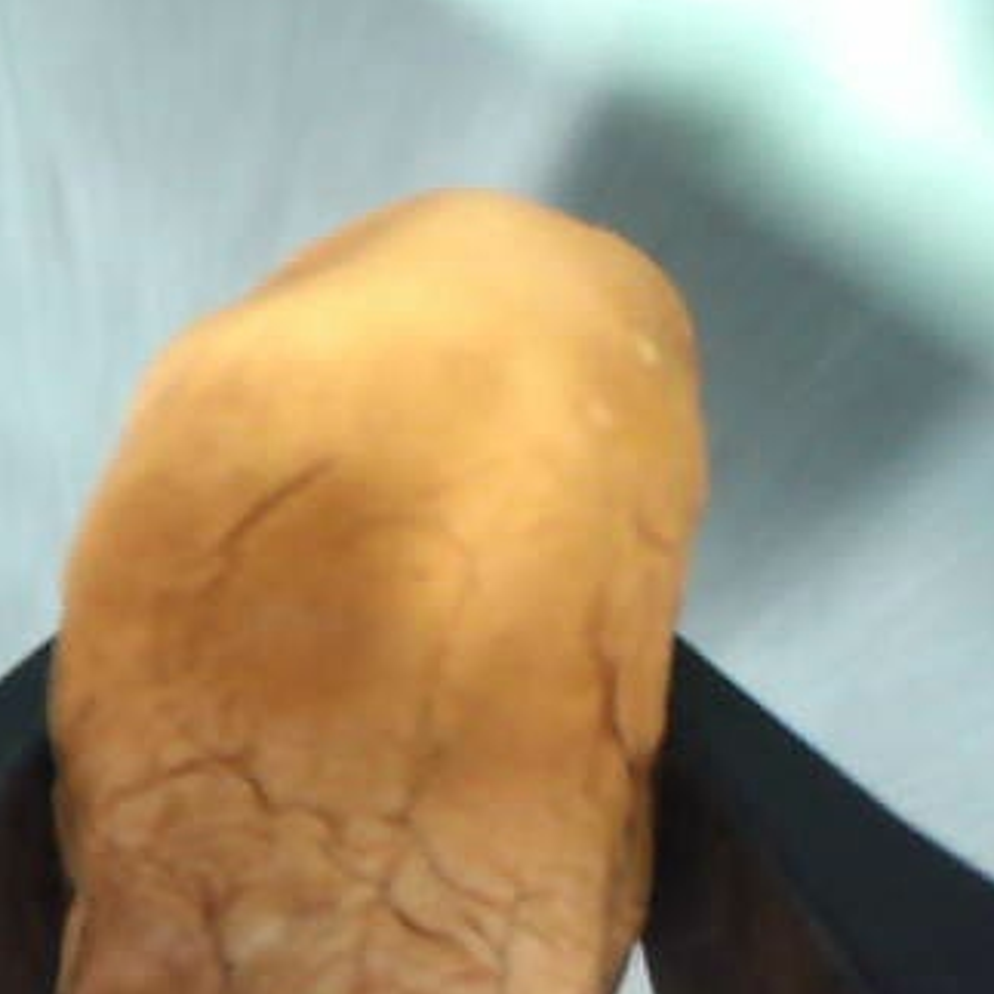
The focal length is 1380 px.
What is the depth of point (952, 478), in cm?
18.9
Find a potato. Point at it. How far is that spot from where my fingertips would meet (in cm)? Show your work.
Where the fingertips would meet: at (352, 663), depth: about 12.3 cm
Potato: at (380, 644), depth: about 9.0 cm
Forward = object depth - fingertip depth = 9.0 - 12.3 = -3.3 cm
Right of the fingertips: about 0.2 cm
Down from the fingertips: about -0.9 cm
Straight-line distance = sqrt(forward^2 + right^2 + down^2) = sqrt((-3.3)^2 + 0.2^2 + (-0.9)^2) = 3.4 cm
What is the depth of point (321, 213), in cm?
20.0
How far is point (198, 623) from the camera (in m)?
0.09
